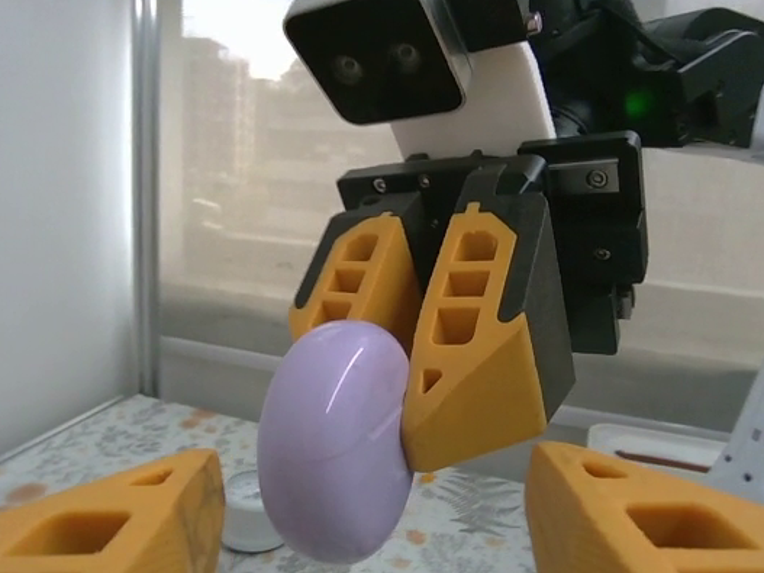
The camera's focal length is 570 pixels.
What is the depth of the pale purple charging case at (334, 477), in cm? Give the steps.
True size ≈ 4.6 cm
Edges: (329, 324), (338, 563)
Size in pixels = √((338 − 329)² + (563 − 324)²) = 239 px
Distance = focal length × true size ÷ size in pixels = 570 × 4.6 ÷ 239 = 11.0 cm
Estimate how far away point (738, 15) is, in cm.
24.5
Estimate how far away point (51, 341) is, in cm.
80.4
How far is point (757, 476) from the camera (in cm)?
38.4
